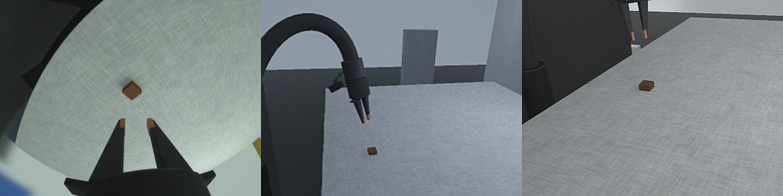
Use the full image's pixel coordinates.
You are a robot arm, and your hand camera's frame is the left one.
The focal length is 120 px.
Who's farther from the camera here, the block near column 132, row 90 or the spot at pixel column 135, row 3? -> The more distant is the block near column 132, row 90.
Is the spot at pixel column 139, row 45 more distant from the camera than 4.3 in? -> Yes.
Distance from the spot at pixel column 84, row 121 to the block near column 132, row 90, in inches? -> I'd say 6.7 in.
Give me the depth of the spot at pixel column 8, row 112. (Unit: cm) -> That's 78.4 cm.
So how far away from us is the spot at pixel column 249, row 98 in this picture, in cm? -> I'd estimate 26.9 cm.
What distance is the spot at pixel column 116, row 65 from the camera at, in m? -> Depth: 0.218 m.
